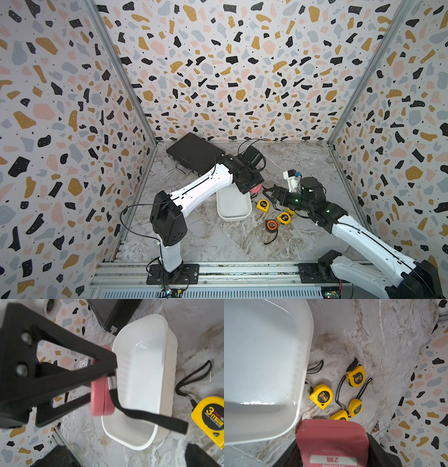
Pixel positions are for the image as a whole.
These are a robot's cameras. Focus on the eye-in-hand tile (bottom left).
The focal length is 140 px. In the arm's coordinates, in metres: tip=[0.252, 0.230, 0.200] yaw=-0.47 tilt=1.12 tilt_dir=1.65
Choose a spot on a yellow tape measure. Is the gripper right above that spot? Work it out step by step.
Yellow tape measure: pixel (215, 421)
Spot straight below the gripper: (219, 445)
Gap right in the image ≈ 0.011 m, ignoring height (the point only appears left of the landing spot because of the viewpoint)
Gap up in the image ≈ 0.029 m
Image right, in the arm's axes = (cos(yaw), sin(yaw)) = (cos(-0.47), sin(-0.47)) = (0.892, -0.453)
Image up, in the arm's axes = (-sin(yaw), cos(yaw)) = (0.453, 0.892)
Move = gap right × image right + gap up × image up = 0.011 × (0.892, -0.453) + 0.029 × (0.453, 0.892) = (0.023, 0.021) m
Goal = tip + move = (0.252, 0.230) + (0.023, 0.021) = (0.275, 0.251) m
Length of the move = √(0.023² + 0.021²) = 0.031 m
Lined up (within 0.02 m)? 0.031 ≥ 0.02, so no
